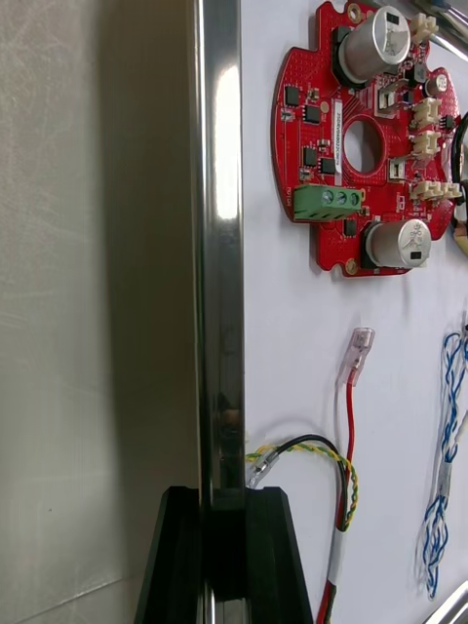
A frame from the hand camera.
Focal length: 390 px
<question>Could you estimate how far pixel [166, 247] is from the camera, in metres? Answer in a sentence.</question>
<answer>Along the camera's viewing axis, pixel [166, 247] is 0.119 metres out.</answer>
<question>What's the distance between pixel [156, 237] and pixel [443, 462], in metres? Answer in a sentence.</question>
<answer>Measured in 3D, the distance from pixel [156, 237] to pixel [443, 462] is 0.214 metres.</answer>
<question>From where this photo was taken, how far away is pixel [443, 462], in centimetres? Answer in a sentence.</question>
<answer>Pixel [443, 462] is at a depth of 22.3 centimetres.</answer>
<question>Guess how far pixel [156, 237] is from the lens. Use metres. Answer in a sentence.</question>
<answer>Seen from the camera, pixel [156, 237] lies at a depth of 0.116 metres.</answer>
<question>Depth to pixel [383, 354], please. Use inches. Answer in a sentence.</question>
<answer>Measured from the camera, pixel [383, 354] is 7.1 inches away.</answer>
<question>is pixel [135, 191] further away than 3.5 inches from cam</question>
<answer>Yes.</answer>
